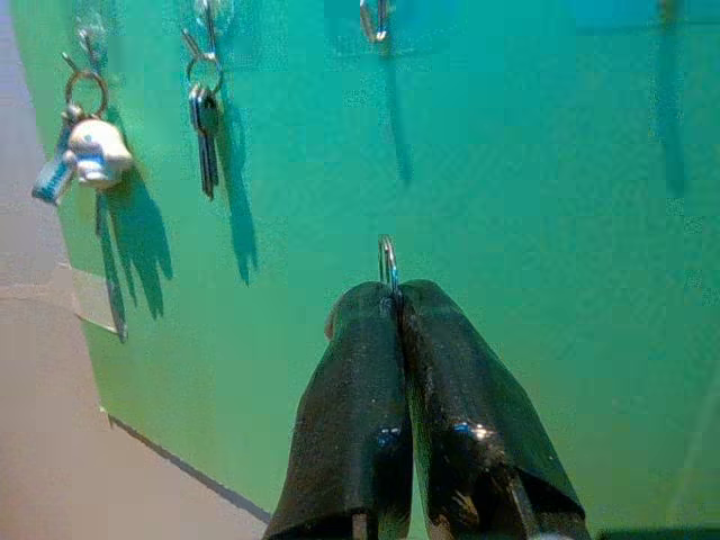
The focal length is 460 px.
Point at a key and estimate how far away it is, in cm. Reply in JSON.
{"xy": [204, 106], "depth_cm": 19.8}
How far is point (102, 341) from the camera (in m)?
0.35
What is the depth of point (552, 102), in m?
0.14
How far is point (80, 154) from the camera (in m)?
0.24
